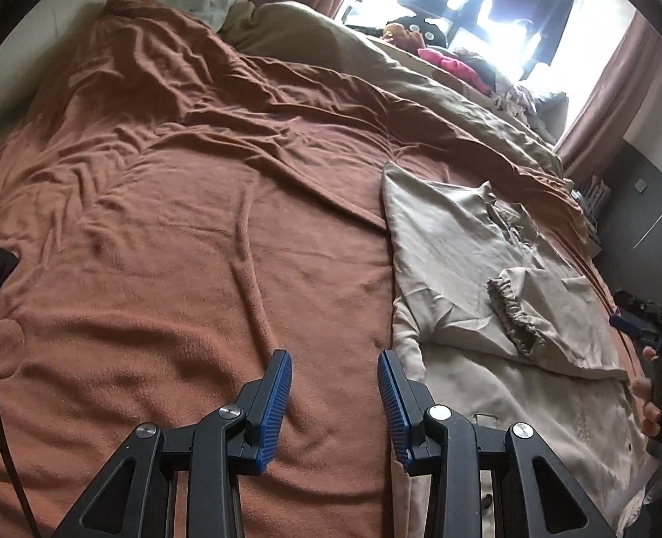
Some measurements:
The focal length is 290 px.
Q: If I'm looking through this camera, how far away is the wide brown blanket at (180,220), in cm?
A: roughly 24.5 cm
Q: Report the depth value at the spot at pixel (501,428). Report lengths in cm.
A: roughly 19.2 cm
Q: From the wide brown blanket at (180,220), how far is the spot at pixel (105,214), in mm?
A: roughly 84 mm
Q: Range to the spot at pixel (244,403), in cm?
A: roughly 7.9 cm
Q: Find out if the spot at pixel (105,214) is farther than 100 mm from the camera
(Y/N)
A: Y
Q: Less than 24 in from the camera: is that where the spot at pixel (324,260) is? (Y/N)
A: Y
